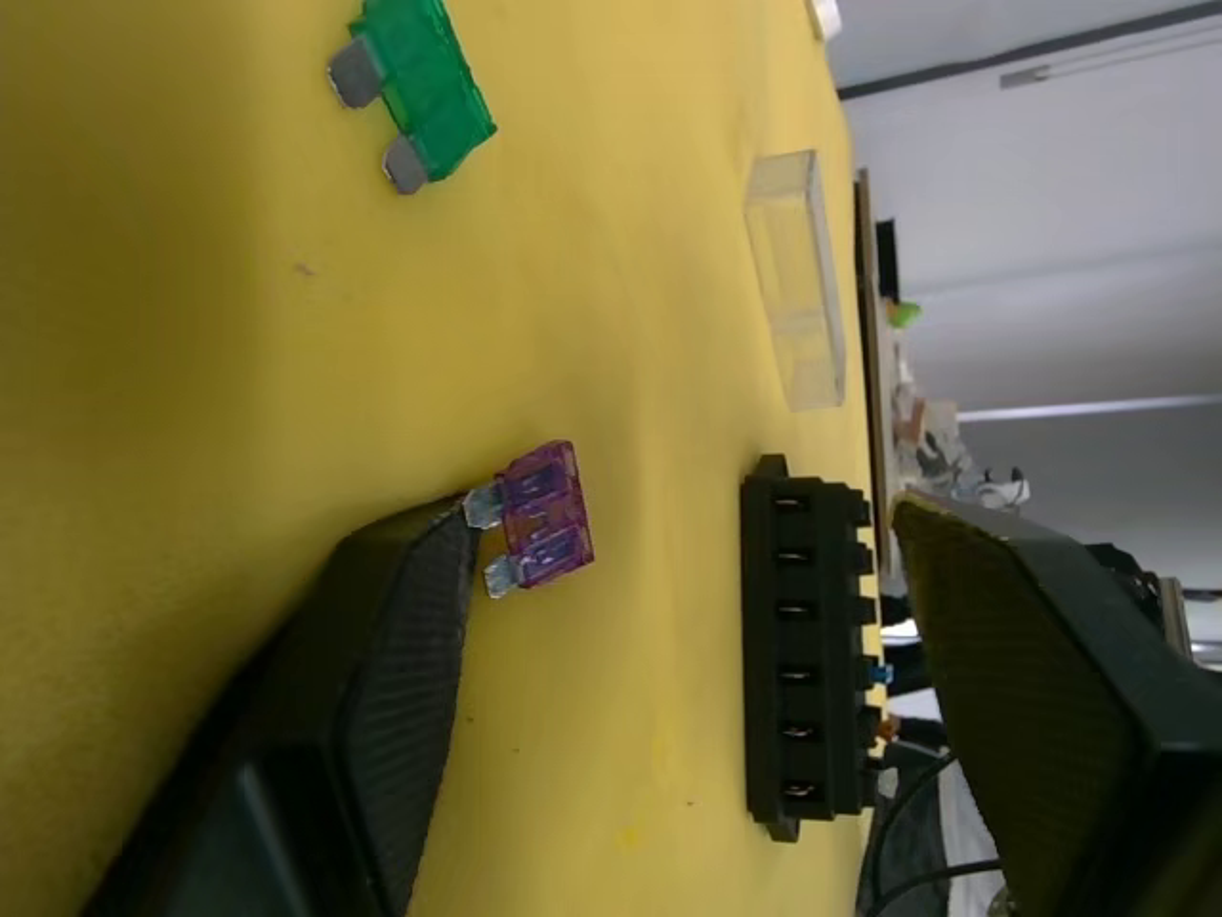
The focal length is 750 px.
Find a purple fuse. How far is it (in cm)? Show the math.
Location: (541, 539)
Opposite edges: (520, 459), (544, 583)
Apparent size = √((544 - 520)² + (583 - 459)²) = 126 px
Actual size ≈ 1.7 cm
Depth = focal length · actual size / apparent size = 750 · 1.7 / 126 = 10.1 cm
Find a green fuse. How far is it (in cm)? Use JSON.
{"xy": [411, 96], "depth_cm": 8.5}
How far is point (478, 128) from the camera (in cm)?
9.1
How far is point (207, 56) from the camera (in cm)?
6.5
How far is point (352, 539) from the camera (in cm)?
7.5
